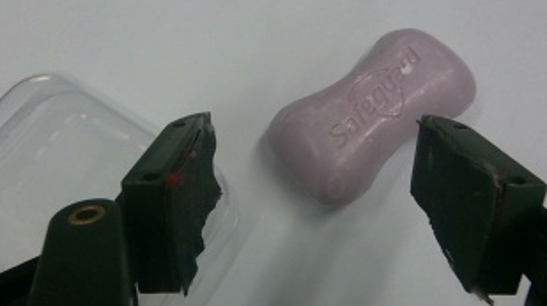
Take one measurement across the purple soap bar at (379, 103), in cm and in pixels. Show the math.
Actual size ≈ 8.8 cm
Edge pixels: (294, 174), (448, 47)
Size in the image = √((448 - 294)² + (174 - 47)²) = 200 px
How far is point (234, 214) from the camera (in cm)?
17.4
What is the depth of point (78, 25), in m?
0.229
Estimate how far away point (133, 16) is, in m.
0.228
